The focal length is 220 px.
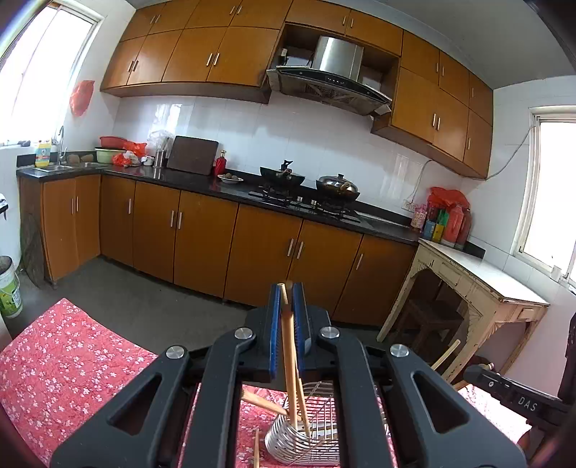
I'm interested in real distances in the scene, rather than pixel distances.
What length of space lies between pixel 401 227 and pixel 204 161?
5.570 ft

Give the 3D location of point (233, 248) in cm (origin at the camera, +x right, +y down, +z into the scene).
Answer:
(-32.7, 9.0, 131.1)

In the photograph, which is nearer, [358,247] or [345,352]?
[345,352]

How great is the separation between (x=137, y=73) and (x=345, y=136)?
1845 millimetres

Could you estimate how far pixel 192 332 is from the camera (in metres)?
1.098

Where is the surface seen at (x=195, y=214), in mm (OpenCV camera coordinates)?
(-548, -120, 1247)

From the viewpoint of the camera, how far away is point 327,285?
1378 millimetres

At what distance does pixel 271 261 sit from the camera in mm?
1331

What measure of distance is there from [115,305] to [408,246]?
190.5 centimetres

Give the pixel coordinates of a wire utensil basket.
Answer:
[317,443]

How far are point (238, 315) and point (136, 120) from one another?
2012 mm

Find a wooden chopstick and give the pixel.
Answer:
(290, 353)

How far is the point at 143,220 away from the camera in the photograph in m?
1.261

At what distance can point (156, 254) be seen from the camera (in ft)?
4.363

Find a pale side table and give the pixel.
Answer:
(479, 281)

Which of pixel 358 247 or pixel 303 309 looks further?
pixel 358 247

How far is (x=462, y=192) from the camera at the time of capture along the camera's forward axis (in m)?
1.681

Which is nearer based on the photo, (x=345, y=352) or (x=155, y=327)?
(x=345, y=352)

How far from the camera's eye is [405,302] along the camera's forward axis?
1295mm

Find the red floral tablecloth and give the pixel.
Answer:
(72, 360)

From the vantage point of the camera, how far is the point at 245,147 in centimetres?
167.3
